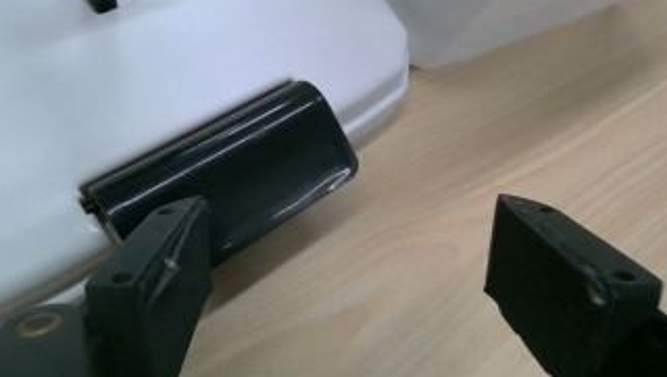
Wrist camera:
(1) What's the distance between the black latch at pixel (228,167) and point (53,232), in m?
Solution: 0.047 meters
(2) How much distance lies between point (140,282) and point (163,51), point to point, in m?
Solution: 0.090 meters
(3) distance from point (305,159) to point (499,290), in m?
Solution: 0.062 meters
